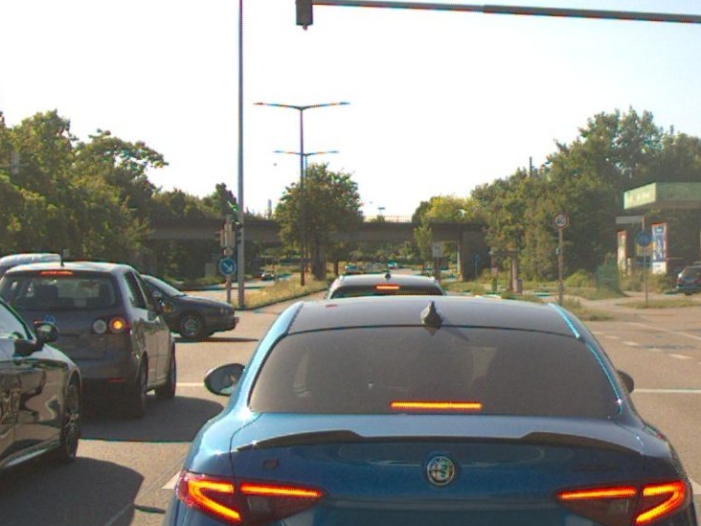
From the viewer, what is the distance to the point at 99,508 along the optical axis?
10.1m

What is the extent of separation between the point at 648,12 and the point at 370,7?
446 centimetres

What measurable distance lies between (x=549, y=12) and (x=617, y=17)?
1091 millimetres

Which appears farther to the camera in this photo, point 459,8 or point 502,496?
point 459,8

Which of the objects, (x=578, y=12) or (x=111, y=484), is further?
(x=578, y=12)

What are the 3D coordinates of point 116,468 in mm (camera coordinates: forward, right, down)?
(12224, -1831, 1533)

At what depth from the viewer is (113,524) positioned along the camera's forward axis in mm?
9459

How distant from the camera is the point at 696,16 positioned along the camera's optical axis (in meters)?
24.6

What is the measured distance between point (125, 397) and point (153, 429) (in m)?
0.97

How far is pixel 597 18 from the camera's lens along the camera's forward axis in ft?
81.0

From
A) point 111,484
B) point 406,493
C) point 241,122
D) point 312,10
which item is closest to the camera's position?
point 406,493

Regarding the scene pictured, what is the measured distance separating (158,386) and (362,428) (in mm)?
12857

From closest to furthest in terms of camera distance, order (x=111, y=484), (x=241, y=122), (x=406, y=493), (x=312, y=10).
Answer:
1. (x=406, y=493)
2. (x=111, y=484)
3. (x=312, y=10)
4. (x=241, y=122)

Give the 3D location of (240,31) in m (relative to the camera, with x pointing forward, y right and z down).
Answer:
(61.62, -4.32, -8.76)

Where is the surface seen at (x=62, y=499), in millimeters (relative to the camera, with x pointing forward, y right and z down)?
(10494, -1925, 1515)

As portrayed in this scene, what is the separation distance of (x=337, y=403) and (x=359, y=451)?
0.58ft

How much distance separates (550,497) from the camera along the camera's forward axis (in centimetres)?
456

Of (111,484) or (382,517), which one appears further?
(111,484)

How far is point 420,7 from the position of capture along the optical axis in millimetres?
24675

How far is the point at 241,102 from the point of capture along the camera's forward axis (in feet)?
202

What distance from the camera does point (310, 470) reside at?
4593 mm

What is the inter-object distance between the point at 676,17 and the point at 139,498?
16.4m

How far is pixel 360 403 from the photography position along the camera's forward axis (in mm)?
4669
